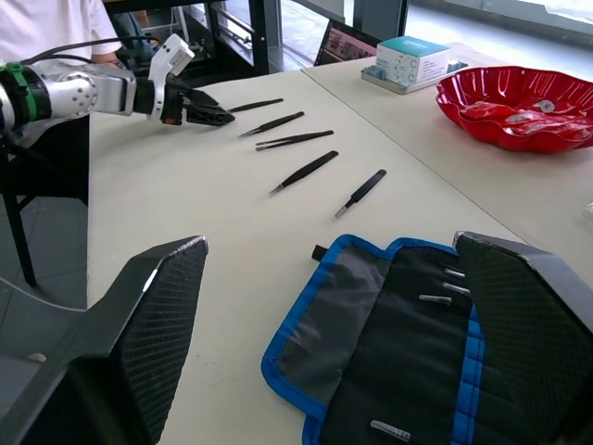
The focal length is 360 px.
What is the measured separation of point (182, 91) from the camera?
530mm

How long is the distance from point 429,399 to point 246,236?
0.22 metres

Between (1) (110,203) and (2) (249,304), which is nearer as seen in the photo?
(2) (249,304)

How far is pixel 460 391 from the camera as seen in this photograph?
23.6cm

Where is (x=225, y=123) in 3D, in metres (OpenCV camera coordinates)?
(-0.113, -0.155, 0.575)

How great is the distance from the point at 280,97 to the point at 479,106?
32.7 cm

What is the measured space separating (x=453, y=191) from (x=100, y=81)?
1.515 ft

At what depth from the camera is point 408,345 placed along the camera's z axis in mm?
265

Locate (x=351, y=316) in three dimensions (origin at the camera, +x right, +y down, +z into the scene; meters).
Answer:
(0.043, 0.074, 0.287)

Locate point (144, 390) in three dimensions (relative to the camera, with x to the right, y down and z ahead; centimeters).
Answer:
(-2.7, 3.0, 6.4)

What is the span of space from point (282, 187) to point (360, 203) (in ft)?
0.31

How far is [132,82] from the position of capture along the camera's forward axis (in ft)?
1.62

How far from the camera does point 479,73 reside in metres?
0.56

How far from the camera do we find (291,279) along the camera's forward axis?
1.092 feet

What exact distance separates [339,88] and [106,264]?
505 mm

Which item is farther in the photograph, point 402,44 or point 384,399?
point 402,44

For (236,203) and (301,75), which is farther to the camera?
(301,75)

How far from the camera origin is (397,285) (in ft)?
1.01

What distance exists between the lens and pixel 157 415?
6.9 centimetres

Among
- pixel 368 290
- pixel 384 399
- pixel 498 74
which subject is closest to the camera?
pixel 384 399

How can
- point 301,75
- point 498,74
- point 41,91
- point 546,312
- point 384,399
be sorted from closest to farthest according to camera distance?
point 546,312
point 384,399
point 41,91
point 498,74
point 301,75

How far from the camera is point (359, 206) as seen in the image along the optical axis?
40.6cm

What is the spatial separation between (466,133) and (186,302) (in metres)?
0.53
